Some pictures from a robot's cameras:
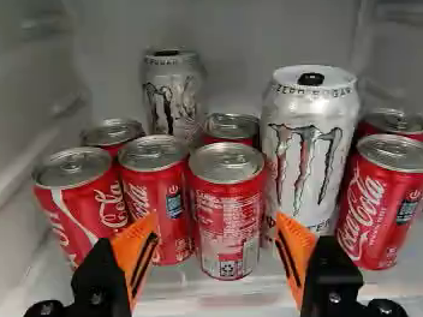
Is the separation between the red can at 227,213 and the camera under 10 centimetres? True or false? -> false
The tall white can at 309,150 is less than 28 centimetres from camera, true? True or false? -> true
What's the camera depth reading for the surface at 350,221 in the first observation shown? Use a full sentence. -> The distance from the camera to the surface at 350,221 in the first observation shown comes out to 22.3 centimetres.
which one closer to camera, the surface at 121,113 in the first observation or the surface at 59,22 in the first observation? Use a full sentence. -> Out of the surface at 121,113 in the first observation and the surface at 59,22 in the first observation, closest to the camera is the surface at 59,22 in the first observation.
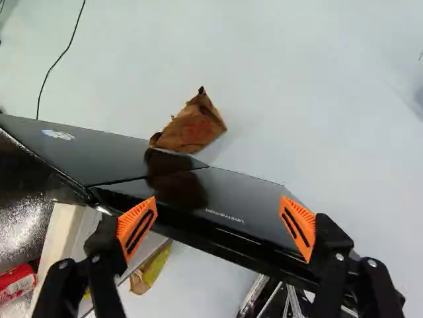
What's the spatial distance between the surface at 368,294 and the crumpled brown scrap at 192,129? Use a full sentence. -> The direct distance between the surface at 368,294 and the crumpled brown scrap at 192,129 works out to 85.2 centimetres.
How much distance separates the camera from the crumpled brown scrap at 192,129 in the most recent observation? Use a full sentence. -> Relative to the camera, the crumpled brown scrap at 192,129 in the most recent observation sits at a depth of 86.0 centimetres.
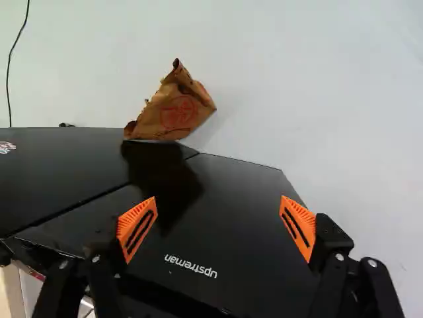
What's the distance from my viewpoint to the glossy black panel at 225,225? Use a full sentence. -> In camera coordinates, the glossy black panel at 225,225 has a depth of 29.2 centimetres.
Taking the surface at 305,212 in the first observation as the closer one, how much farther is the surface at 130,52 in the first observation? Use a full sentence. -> The range offset of the surface at 130,52 in the first observation beyond the surface at 305,212 in the first observation is 16.5 centimetres.
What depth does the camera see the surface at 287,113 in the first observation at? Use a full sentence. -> The surface at 287,113 in the first observation appears at a camera distance of 20.1 centimetres.
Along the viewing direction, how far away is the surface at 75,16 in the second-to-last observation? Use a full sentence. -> The distance between the lens and the surface at 75,16 in the second-to-last observation is 129.7 centimetres.
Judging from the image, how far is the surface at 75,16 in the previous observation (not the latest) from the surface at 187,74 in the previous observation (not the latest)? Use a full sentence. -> The segment joining the surface at 75,16 in the previous observation (not the latest) and the surface at 187,74 in the previous observation (not the latest) has a length of 126.1 centimetres.
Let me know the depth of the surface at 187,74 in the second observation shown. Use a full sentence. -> Measured from the camera, the surface at 187,74 in the second observation shown is 108.0 centimetres away.
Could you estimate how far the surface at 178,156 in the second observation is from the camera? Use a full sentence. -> The z-distance from the camera to the surface at 178,156 in the second observation is 89.4 centimetres.
